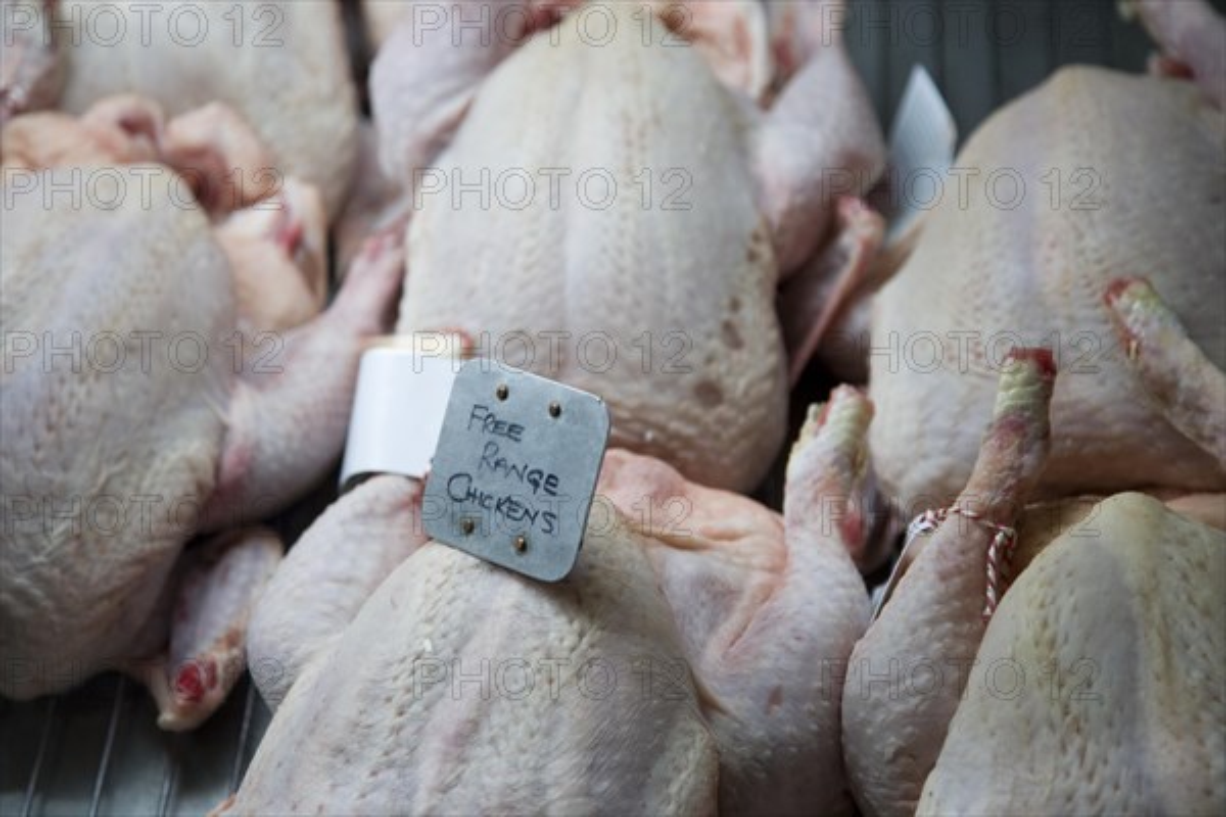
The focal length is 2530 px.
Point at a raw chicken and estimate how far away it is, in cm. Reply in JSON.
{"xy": [630, 611], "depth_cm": 85.2}
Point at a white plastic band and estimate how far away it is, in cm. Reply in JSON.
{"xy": [918, 148], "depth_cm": 117.6}
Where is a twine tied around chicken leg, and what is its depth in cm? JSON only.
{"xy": [994, 550], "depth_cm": 86.2}
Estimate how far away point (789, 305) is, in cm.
109.4
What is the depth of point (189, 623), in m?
1.01
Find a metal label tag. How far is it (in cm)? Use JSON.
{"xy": [515, 468], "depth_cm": 83.4}
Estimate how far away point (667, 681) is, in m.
0.84
